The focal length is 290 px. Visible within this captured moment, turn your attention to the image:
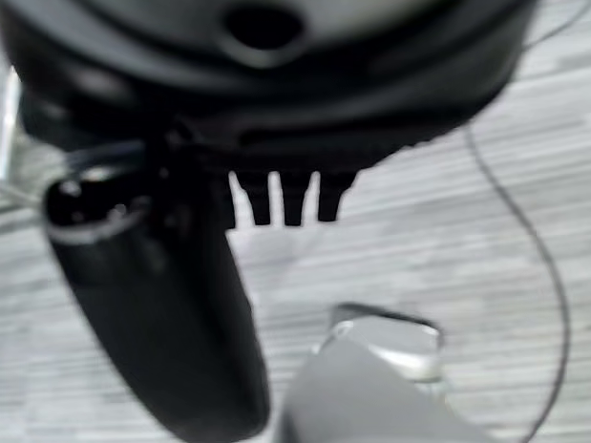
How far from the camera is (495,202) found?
0.550 meters

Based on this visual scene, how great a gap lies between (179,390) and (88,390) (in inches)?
35.61

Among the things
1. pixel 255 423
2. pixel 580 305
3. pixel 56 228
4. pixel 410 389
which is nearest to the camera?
pixel 56 228

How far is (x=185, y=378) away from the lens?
0.063 metres

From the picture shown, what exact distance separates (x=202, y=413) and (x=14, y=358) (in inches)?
45.56

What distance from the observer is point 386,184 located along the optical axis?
0.598m

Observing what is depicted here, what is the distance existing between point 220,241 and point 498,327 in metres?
0.596

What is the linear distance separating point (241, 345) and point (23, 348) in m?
1.136

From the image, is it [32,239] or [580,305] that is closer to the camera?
[580,305]

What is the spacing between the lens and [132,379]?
0.200 ft

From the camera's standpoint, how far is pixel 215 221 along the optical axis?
0.063 metres

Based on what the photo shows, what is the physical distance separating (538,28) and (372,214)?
529mm

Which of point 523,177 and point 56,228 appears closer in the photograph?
point 56,228

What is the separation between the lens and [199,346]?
0.199ft

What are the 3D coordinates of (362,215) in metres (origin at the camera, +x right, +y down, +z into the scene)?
(0.137, -0.012, 0.594)

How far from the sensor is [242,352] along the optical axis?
6.9cm

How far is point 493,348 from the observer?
48.9 centimetres

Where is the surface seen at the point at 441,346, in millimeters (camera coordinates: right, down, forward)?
(256, 219, 504)

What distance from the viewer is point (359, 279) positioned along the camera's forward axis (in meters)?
0.565

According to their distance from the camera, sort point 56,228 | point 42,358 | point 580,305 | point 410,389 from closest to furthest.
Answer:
point 56,228
point 410,389
point 580,305
point 42,358

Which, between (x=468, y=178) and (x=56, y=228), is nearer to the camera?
(x=56, y=228)

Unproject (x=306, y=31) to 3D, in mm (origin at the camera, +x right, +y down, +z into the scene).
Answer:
(2, -26, 41)

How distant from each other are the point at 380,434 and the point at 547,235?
587 millimetres
